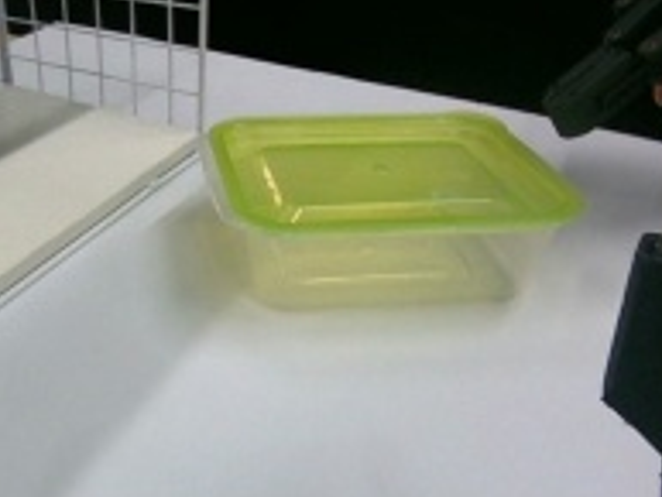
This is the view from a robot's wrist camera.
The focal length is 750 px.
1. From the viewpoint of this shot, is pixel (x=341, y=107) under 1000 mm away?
yep
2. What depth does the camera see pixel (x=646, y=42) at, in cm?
Roughly 36.3 cm.
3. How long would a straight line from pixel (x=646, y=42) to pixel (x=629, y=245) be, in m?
About 0.108 m apart.
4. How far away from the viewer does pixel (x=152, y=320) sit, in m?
Approximately 0.314 m.
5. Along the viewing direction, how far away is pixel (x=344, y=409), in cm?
28.7 cm.
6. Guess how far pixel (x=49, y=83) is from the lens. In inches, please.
Around 19.9 in.
